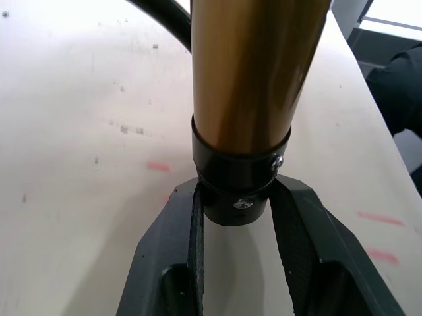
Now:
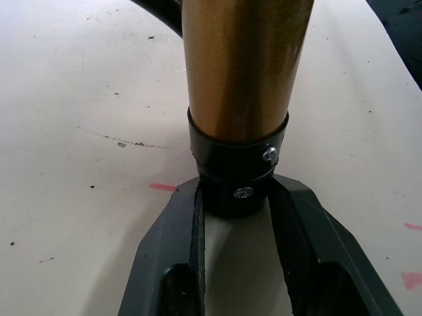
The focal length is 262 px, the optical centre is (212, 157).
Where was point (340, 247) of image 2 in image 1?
on the gripper
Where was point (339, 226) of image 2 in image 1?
on the gripper
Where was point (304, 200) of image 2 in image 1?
on the gripper
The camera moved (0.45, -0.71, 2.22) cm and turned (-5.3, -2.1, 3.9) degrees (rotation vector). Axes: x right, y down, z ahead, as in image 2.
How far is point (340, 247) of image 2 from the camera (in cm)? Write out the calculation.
Same point in image 1: it moves with the camera, so can't triangulate
Depth ≈ 6.3 cm
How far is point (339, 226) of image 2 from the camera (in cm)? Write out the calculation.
Same point in image 1: it moves with the camera, so can't triangulate
Depth ≈ 6.7 cm
